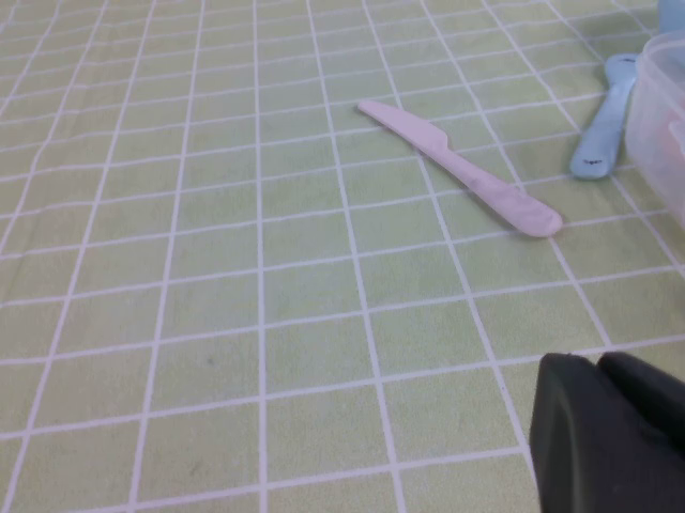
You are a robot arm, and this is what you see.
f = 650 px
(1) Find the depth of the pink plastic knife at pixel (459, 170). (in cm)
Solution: about 34.2 centimeters
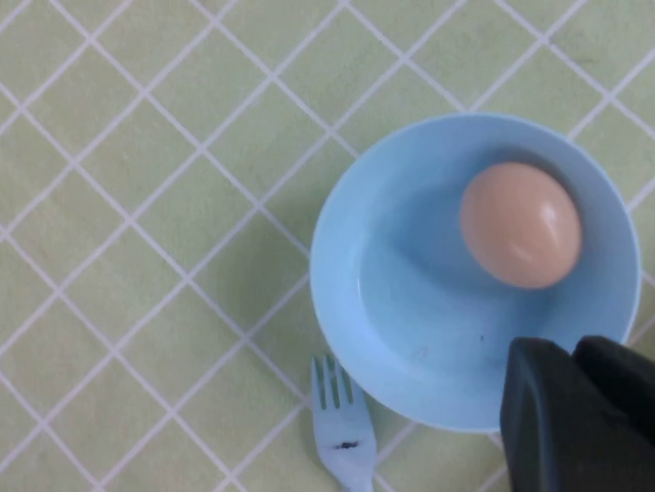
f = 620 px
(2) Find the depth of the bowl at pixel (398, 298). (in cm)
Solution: about 28.5 centimeters
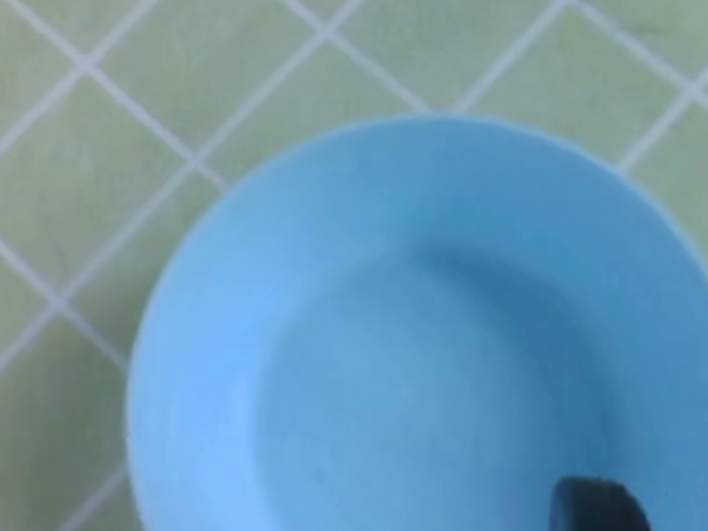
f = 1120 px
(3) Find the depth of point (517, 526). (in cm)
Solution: about 25.2 centimeters
